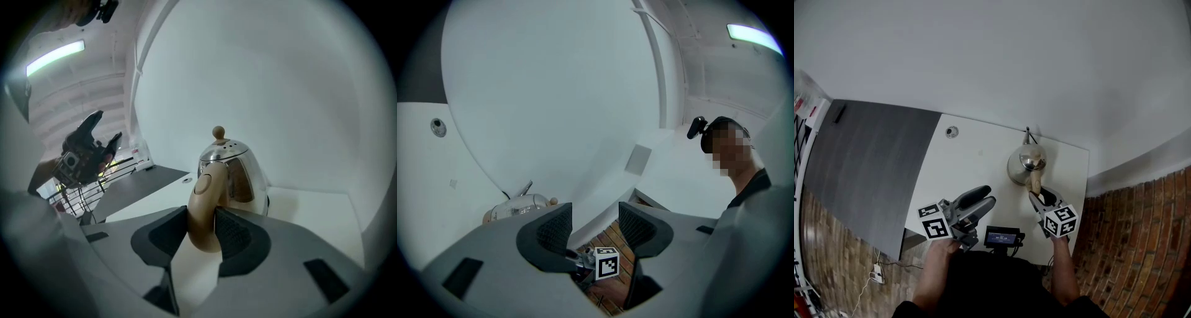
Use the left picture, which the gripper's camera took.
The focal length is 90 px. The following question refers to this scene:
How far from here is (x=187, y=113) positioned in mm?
502

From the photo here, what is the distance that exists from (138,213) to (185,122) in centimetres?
55.2

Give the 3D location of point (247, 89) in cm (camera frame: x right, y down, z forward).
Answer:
(15.9, -23.0, 24.4)

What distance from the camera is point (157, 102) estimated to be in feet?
2.42

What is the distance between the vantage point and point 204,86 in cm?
35.6

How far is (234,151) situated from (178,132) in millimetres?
565

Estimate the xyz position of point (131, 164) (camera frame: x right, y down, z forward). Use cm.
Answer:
(-226.8, 16.2, 271.3)

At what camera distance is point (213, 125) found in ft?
1.32

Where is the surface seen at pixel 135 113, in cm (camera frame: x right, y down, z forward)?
(-153.2, -110.4, 183.6)

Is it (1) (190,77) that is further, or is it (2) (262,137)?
(1) (190,77)

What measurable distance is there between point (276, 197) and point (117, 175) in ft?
11.97

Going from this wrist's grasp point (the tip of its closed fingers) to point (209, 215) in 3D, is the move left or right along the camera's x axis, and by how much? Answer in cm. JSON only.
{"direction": "right", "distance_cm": 1.9}

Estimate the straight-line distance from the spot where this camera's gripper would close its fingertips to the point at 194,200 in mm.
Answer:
10

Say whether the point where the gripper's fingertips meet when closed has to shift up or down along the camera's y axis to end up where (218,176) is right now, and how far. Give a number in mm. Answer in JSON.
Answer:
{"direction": "up", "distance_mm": 33}

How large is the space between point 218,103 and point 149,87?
0.92 metres

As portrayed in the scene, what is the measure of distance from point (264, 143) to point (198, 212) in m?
0.30

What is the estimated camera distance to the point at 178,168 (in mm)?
873

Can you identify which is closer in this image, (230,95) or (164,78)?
(230,95)

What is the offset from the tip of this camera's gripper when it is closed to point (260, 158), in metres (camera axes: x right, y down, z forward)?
(0.226, -0.058, 0.187)

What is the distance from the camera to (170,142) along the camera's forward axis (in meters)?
0.79

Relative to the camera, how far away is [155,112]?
0.85 meters

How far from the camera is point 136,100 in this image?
1387 mm

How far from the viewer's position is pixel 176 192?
1.555 ft

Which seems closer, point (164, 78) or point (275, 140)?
point (275, 140)

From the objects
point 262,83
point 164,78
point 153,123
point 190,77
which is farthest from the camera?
point 153,123

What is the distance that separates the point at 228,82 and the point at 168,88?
0.48 meters

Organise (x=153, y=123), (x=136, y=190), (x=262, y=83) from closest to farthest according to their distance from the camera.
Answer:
1. (x=262, y=83)
2. (x=136, y=190)
3. (x=153, y=123)
